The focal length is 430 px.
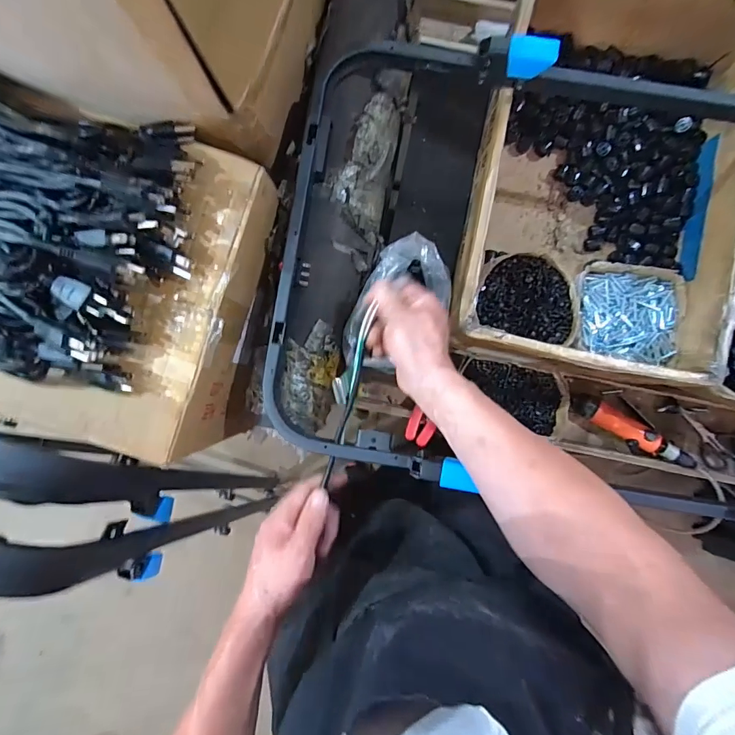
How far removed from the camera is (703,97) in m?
0.540

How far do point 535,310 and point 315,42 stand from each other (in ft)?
1.566

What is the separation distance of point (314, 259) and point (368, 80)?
0.236 meters

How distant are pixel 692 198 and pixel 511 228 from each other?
10.94 inches

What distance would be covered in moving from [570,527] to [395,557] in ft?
0.966

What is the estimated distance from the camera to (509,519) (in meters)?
0.387

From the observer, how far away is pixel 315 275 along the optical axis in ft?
1.786

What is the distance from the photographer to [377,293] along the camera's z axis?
0.501 metres

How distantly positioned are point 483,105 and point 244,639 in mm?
770

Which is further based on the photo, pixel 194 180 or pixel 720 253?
pixel 720 253

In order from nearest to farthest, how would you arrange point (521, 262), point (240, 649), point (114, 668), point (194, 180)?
1. point (240, 649)
2. point (194, 180)
3. point (521, 262)
4. point (114, 668)

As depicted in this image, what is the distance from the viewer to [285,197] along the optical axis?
1.738 ft

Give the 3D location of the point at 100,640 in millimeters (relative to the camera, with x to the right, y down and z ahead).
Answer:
(-897, 921, 1554)

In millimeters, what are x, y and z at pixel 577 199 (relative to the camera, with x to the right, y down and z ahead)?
(357, -287, 708)

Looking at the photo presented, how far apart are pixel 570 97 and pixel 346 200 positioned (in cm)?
42.3

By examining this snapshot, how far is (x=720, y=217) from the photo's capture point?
0.578 meters

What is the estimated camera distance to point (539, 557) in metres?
0.361

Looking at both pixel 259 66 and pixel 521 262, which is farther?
pixel 521 262

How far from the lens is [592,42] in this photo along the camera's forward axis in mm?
647

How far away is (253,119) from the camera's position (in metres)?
0.481

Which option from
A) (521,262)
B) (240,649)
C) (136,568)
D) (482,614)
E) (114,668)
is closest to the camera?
(482,614)

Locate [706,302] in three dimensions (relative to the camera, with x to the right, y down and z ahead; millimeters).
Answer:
(470, -91, 571)

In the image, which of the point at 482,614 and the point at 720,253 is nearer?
the point at 482,614
